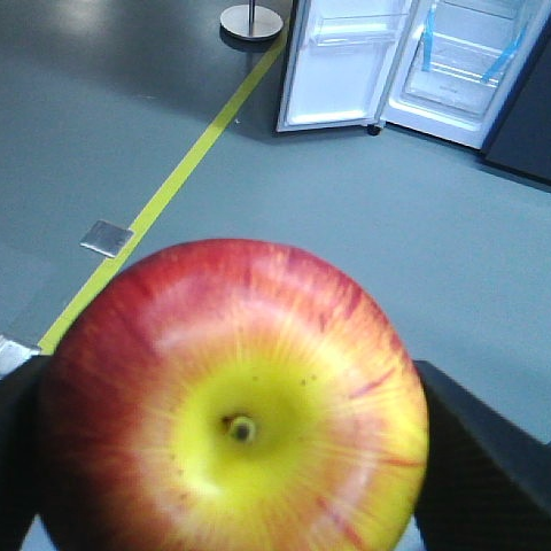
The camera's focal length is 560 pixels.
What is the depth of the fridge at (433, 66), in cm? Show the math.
Physical span ≈ 75.4 cm
Edge pixels: (286, 54), (518, 74)
Span in the image = sqrt((518 - 286)^2 + (74 - 54)^2) = 233 px
Distance = focal length * physical span / span in the image = 560 * 75.4 / 233 = 181.2 cm
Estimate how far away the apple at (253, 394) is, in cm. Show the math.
Physical span ≈ 7.0 cm
Edge pixels: (38, 394), (423, 394)
Span in the image = 423 - 38 = 385 px
Distance = focal length * physical span / span in the image = 560 * 7.0 / 385 = 10.2 cm
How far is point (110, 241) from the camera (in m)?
1.679
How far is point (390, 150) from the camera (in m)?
2.032
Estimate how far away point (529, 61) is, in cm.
174.8
